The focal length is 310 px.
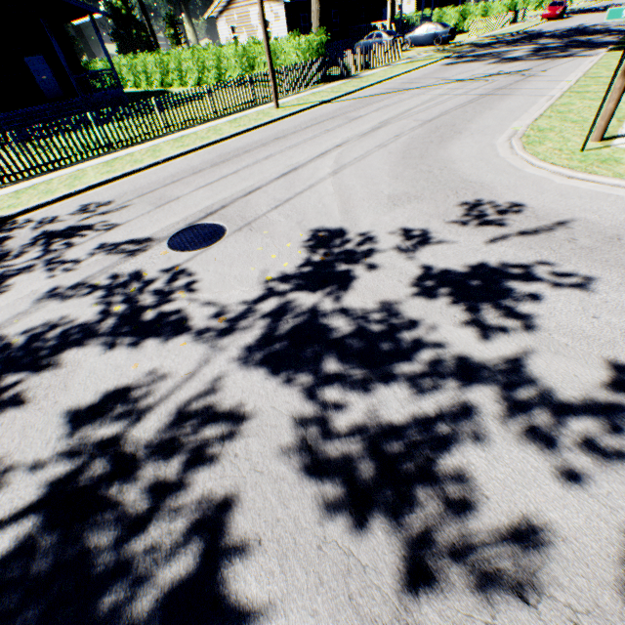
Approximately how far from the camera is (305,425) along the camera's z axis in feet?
9.63

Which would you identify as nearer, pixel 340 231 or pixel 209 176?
pixel 340 231

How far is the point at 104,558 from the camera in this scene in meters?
2.33

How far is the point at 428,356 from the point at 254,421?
1923 millimetres

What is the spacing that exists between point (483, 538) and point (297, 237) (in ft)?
15.4

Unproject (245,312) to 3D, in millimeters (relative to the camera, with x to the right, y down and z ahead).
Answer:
(-904, -7, 4223)

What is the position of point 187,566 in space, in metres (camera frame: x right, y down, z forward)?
(-0.89, 1.82, 2.24)

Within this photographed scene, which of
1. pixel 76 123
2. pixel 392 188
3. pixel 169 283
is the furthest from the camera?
pixel 76 123

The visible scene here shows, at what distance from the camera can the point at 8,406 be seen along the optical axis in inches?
137

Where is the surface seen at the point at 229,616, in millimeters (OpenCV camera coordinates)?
(-541, 1972, 2025)

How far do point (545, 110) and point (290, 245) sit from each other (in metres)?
9.69

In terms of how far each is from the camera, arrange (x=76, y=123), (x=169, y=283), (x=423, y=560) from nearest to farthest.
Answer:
1. (x=423, y=560)
2. (x=169, y=283)
3. (x=76, y=123)

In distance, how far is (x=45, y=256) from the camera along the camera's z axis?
6.12 meters

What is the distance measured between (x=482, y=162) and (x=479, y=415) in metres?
6.59

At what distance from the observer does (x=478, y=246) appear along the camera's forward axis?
15.6 ft

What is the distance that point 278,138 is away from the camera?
10820mm

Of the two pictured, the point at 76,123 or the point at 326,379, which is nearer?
the point at 326,379

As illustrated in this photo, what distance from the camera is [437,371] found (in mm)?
3211

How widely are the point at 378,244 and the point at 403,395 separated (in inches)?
111

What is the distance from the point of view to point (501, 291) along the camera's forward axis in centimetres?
398

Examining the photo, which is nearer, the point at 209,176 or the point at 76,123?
the point at 209,176

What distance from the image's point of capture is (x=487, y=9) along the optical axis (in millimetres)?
37156

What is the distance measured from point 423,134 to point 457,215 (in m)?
5.27
